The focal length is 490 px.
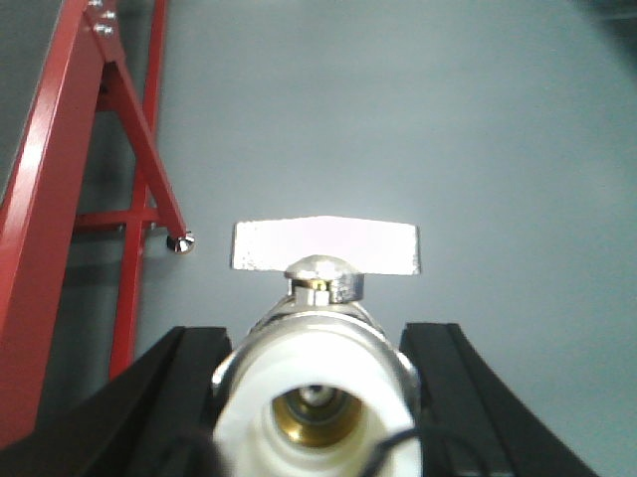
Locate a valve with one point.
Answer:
[319,392]

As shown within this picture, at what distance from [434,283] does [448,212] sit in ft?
0.798

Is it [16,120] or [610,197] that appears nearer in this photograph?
[16,120]

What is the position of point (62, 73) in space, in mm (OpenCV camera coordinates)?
(-327, -191, 660)

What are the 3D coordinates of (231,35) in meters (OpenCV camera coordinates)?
(-0.292, -0.693, 1.891)

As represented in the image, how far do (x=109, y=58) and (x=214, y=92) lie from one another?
0.903 metres

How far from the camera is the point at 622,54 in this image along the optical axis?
6.181 feet

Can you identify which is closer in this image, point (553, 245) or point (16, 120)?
point (16, 120)

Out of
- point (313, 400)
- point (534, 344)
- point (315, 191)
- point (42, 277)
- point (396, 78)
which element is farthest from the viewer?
point (396, 78)

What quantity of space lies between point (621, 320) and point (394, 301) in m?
0.557

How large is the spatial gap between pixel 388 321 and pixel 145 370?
3.727 feet

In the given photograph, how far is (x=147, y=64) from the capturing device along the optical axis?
1.735 metres

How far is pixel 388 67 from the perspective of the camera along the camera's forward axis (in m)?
1.799

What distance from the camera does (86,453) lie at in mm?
85

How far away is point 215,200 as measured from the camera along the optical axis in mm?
1411

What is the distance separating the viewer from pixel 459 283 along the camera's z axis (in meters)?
1.271

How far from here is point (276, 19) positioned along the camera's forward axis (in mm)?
1957

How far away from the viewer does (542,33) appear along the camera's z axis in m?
1.952
